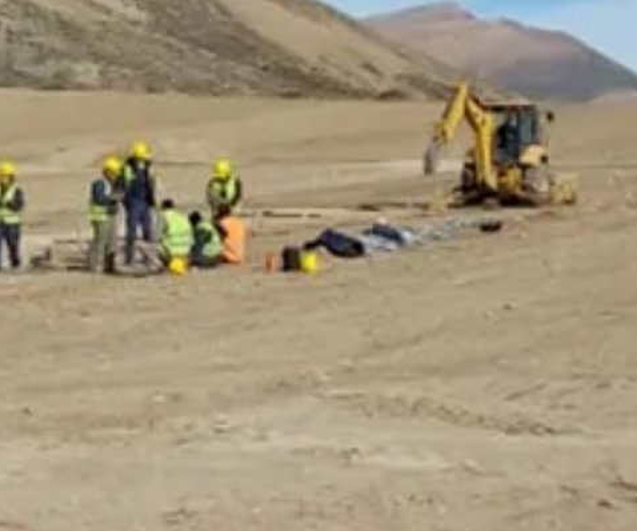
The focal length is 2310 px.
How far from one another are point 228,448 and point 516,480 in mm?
1679

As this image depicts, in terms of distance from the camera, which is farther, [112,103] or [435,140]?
[112,103]

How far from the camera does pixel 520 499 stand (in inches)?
433

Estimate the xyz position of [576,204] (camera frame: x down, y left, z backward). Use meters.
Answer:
(-1.00, -4.25, -38.03)

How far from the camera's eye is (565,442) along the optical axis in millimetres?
12795

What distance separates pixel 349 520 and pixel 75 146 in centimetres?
5194

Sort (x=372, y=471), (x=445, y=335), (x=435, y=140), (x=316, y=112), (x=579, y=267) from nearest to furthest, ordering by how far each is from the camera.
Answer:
(x=372, y=471), (x=445, y=335), (x=579, y=267), (x=435, y=140), (x=316, y=112)

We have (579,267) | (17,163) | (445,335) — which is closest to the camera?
(445,335)

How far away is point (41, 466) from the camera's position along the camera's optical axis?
1163 centimetres

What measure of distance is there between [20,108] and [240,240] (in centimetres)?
4623

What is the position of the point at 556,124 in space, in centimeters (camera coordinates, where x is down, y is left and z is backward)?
(-402, -680, -6592)

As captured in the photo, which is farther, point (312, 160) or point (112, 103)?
point (112, 103)

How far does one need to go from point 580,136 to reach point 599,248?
37.3 meters

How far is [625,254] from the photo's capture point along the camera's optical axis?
25.8m

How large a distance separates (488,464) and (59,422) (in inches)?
109

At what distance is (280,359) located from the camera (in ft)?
54.6

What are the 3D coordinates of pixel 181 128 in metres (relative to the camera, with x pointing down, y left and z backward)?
(-3.94, 3.95, -66.51)

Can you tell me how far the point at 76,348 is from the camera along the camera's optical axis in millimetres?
17477

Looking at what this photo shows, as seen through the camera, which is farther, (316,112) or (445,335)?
(316,112)

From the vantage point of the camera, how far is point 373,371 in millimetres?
15929

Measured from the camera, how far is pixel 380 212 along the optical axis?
38.8 meters

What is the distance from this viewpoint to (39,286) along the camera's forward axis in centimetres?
2352

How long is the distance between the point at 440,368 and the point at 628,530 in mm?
5862
